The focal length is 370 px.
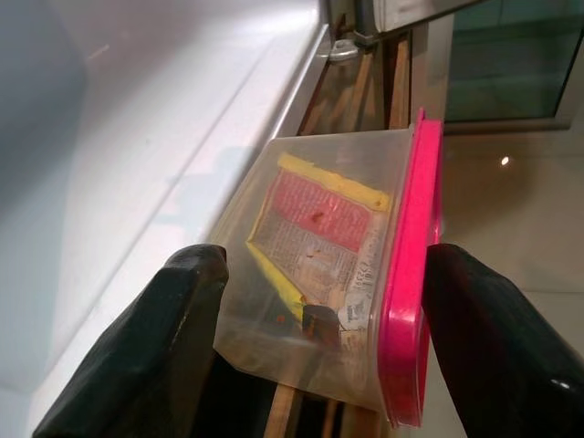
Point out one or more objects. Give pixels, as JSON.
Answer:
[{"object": "container", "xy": [338, 265]}]

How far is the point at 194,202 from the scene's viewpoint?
166 millimetres

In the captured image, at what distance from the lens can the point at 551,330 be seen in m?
0.06

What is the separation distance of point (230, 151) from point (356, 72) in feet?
0.58

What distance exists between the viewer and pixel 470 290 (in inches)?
2.93

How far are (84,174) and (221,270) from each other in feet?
0.50

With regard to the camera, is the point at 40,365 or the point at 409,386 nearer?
the point at 409,386

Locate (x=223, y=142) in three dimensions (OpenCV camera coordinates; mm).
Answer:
(-38, -41, 194)

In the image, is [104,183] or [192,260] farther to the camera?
[104,183]

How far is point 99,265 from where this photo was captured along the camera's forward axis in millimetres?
149

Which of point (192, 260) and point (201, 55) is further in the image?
point (201, 55)

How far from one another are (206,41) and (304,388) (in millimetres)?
267

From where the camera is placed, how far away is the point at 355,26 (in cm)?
30.2

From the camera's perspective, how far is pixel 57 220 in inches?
6.95

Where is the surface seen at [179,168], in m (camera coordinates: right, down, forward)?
(-0.059, -0.027, 0.187)

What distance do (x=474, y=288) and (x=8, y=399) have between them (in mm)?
140

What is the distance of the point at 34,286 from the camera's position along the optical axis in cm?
14.8

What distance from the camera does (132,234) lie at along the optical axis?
0.523 feet
